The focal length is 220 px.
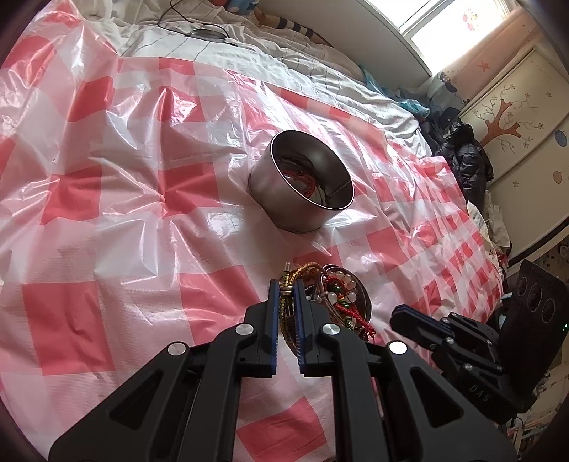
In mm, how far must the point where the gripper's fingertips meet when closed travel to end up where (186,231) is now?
83

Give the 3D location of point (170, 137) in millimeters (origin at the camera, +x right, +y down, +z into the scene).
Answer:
(-107, -90, 177)

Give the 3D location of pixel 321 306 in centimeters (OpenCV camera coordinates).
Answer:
(1.8, 3.5, 9.8)

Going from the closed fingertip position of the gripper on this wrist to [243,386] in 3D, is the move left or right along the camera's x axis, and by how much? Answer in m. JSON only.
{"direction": "left", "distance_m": 0.023}

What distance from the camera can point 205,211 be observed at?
170mm

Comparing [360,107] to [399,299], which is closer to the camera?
[399,299]

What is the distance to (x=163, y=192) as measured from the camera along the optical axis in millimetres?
164

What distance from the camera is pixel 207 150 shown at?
193mm

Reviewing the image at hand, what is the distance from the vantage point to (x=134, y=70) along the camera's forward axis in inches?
6.80

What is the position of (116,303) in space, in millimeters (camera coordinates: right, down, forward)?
(-95, 41, 94)

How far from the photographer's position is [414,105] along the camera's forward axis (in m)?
0.926

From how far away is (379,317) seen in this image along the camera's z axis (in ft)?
0.678

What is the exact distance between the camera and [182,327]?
0.109 metres

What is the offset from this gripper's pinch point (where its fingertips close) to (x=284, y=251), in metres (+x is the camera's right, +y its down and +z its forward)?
(0.002, -0.017, 0.064)

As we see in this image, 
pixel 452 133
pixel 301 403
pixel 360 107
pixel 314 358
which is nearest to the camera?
pixel 314 358

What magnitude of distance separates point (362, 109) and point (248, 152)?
0.605 meters

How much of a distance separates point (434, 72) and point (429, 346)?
1.620 metres

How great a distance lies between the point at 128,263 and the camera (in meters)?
0.111

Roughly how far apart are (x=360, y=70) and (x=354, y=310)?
1.156 m

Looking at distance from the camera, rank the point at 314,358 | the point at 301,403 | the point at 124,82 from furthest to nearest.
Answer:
the point at 124,82
the point at 301,403
the point at 314,358

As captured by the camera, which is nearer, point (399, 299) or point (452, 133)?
point (399, 299)

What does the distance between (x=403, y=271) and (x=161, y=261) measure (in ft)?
0.873

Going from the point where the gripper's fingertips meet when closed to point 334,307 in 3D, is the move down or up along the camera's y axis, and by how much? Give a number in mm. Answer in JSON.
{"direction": "down", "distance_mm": 25}

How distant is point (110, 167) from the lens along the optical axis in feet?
0.434

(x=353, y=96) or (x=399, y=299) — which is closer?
(x=399, y=299)

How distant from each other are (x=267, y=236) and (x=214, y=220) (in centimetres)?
4.8

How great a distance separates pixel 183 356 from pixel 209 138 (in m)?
0.198
